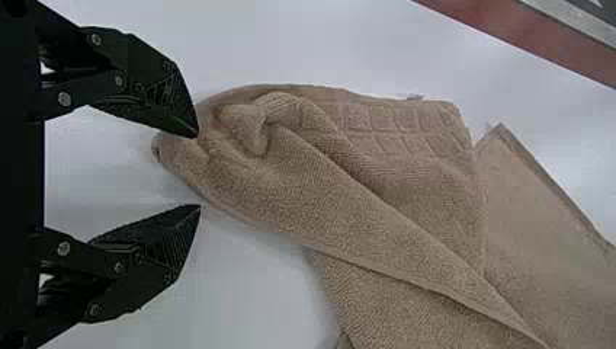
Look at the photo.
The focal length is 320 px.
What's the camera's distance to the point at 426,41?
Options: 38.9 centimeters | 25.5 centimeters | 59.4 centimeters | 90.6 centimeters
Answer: 38.9 centimeters
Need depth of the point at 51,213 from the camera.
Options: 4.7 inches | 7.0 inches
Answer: 7.0 inches
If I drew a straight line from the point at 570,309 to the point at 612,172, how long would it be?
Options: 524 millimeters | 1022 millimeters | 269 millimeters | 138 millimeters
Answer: 269 millimeters
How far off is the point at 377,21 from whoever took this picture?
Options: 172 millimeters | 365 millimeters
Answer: 365 millimeters
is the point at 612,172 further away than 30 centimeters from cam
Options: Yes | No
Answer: Yes
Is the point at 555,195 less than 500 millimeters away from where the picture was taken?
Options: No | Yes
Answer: Yes
